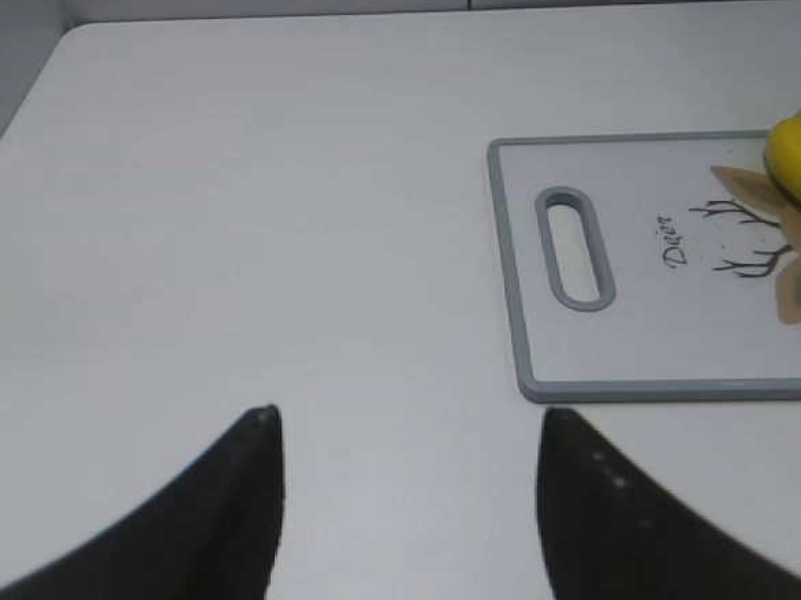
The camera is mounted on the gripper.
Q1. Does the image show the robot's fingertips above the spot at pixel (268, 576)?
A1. Yes.

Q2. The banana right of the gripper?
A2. Yes.

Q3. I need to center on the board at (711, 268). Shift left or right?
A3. Right.

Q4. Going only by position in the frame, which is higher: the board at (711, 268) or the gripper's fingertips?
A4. The board at (711, 268).

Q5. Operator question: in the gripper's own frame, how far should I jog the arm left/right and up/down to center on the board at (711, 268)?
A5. Right by 19.4 cm, down by 7.1 cm.

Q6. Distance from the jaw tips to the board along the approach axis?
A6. 30.2 cm.

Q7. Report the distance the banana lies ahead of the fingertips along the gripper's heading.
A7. 35.5 cm.

